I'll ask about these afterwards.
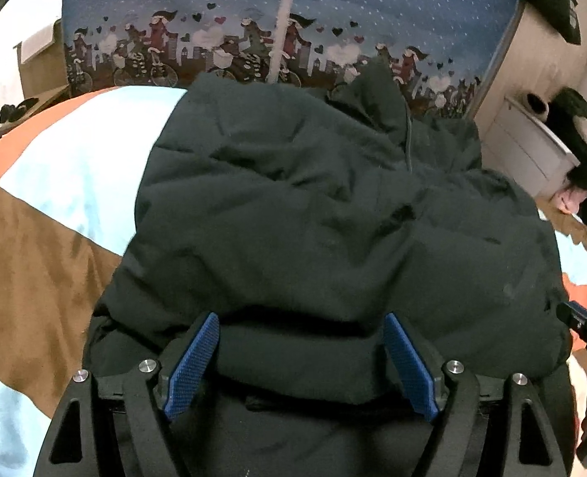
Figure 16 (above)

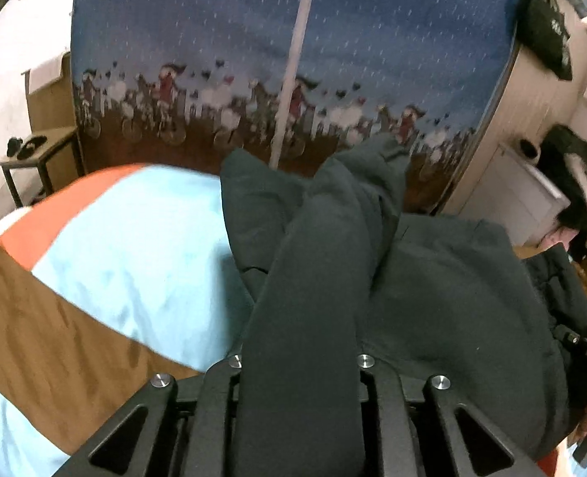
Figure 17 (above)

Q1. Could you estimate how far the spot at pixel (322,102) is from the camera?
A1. Approximately 65.3cm

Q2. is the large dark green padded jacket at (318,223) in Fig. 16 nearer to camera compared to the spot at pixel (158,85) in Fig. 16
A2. Yes

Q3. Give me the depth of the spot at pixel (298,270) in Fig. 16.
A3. Approximately 12.5cm

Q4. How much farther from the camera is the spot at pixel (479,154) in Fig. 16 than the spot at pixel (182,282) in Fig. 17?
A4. 7.3cm

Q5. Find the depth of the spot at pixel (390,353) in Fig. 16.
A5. Approximately 9.7cm

